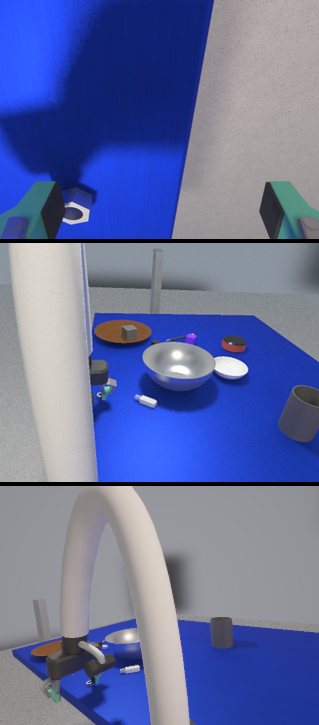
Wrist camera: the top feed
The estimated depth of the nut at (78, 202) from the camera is 12.7 cm.
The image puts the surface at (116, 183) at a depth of 13.1 cm.
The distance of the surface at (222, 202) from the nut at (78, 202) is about 158.8 cm.
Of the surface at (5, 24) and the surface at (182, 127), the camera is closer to the surface at (5, 24).
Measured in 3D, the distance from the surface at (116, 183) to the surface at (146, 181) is 1.4 cm.
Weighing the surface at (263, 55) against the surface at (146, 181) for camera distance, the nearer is the surface at (146, 181).
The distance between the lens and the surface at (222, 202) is 160.1 cm.
